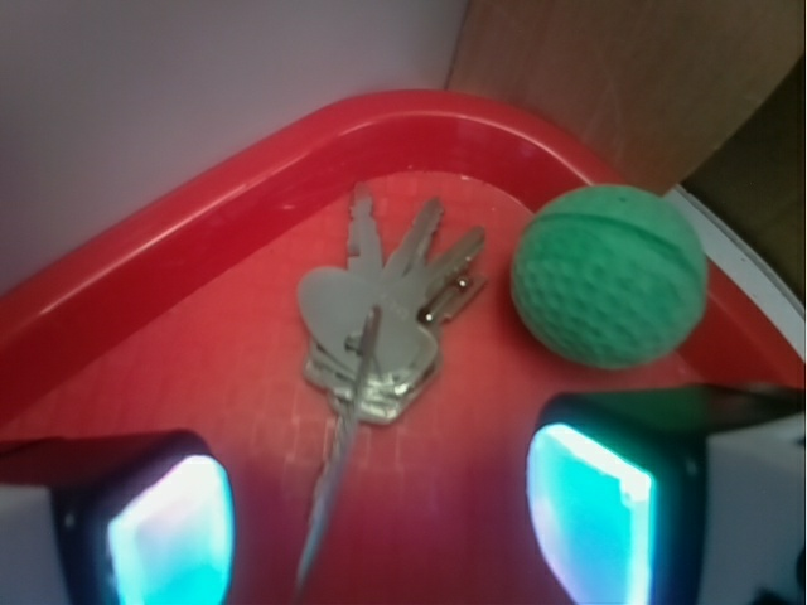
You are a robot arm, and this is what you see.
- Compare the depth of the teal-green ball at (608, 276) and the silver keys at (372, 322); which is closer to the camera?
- the teal-green ball
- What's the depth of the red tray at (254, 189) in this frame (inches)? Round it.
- 4 in
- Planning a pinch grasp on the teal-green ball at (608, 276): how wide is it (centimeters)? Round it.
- 4 cm
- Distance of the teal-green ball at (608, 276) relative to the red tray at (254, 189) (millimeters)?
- 82 mm
